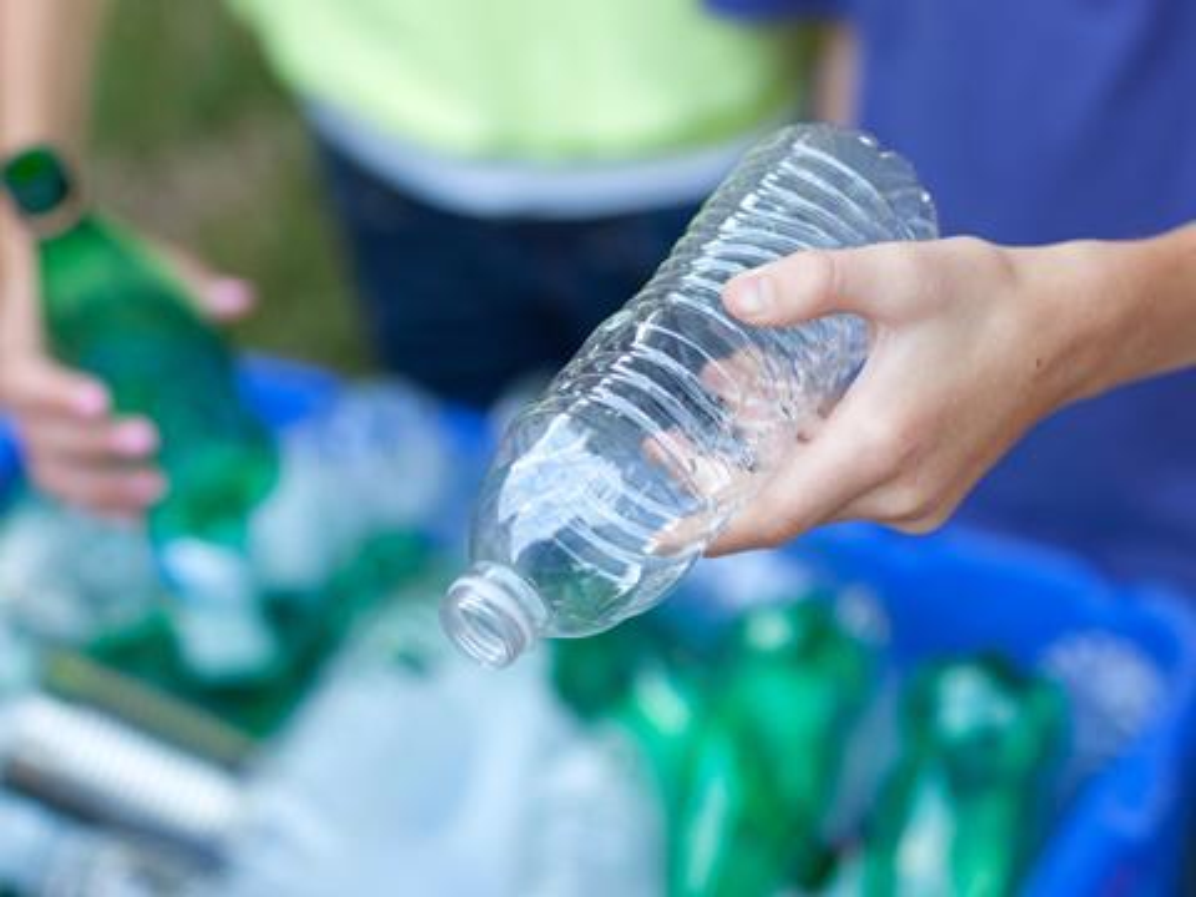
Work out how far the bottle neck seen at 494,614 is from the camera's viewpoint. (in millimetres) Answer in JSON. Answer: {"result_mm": 777}
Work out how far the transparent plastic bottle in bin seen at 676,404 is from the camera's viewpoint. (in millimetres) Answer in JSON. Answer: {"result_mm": 808}
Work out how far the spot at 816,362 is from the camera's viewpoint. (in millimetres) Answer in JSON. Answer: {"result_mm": 832}
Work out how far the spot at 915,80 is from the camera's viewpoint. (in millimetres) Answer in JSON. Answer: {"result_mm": 1121}
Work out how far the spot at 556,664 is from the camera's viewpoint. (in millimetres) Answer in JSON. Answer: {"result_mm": 1078}
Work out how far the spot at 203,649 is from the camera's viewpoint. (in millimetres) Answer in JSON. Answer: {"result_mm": 1128}
